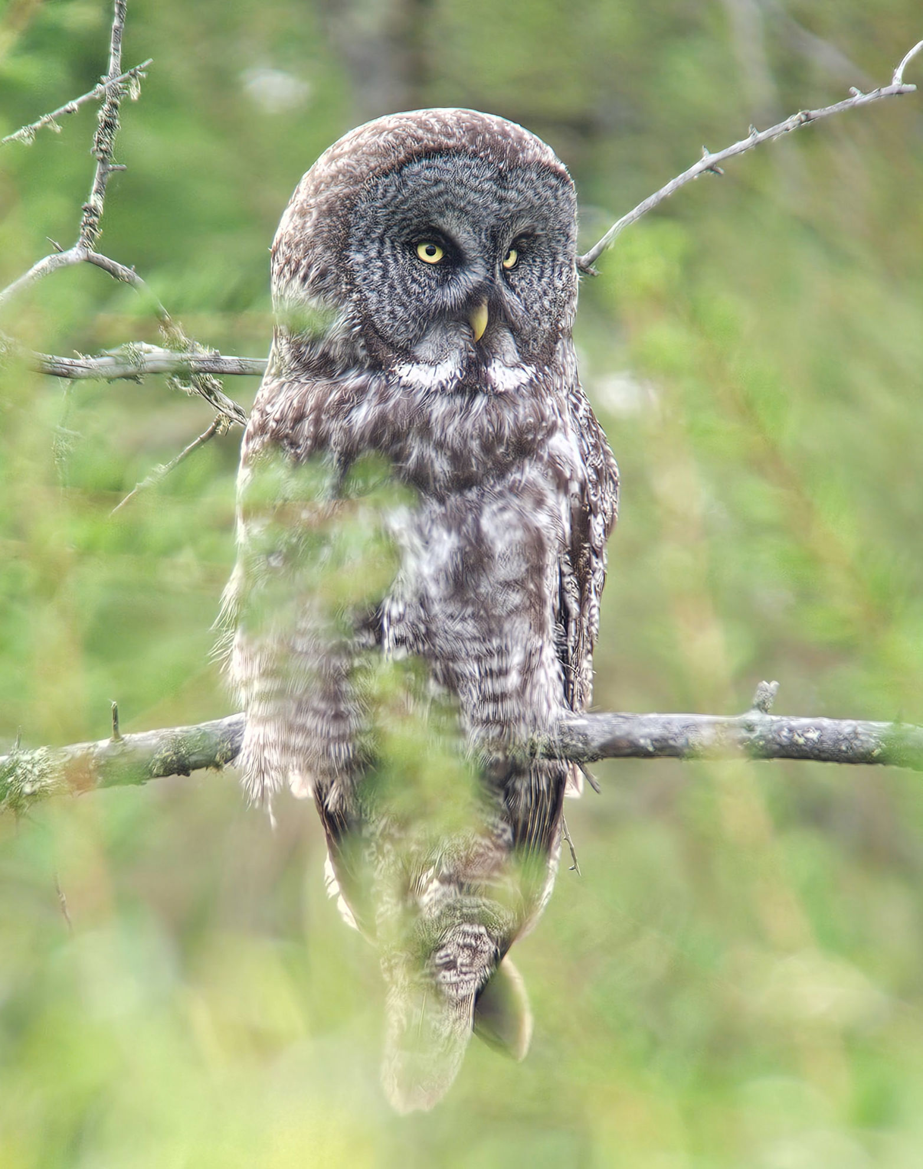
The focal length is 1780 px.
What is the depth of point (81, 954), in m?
0.580
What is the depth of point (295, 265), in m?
1.133
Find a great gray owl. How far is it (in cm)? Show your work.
Position in the image: (464, 529)
Edge pixels: (422, 116), (429, 1105)
Apparent span = √((429 - 422)² + (1105 - 116)²) = 989 px
Actual span ≈ 62.0 cm
Distance = focal length · actual span / apparent span = 1780 · 62.0 / 989 = 111.6 cm
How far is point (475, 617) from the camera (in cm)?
109.0
